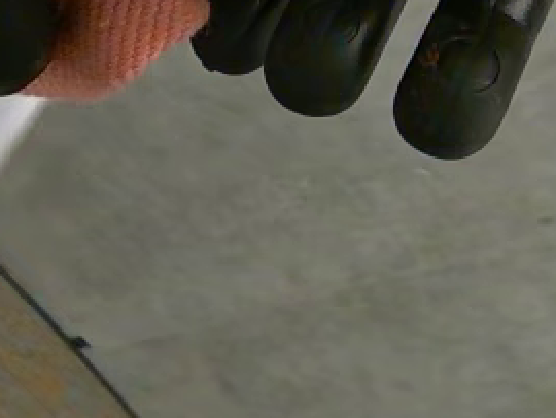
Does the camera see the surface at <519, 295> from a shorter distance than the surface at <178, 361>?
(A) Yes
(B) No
A
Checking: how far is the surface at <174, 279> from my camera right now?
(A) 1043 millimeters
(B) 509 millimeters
A
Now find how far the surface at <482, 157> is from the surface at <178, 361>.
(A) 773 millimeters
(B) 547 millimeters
B
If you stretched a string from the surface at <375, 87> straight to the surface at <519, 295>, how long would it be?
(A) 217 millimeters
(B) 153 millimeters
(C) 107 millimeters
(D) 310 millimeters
D
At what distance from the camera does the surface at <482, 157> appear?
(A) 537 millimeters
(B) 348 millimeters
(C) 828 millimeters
C
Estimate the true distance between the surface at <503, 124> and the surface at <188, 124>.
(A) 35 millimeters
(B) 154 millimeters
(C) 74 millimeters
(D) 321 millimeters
D
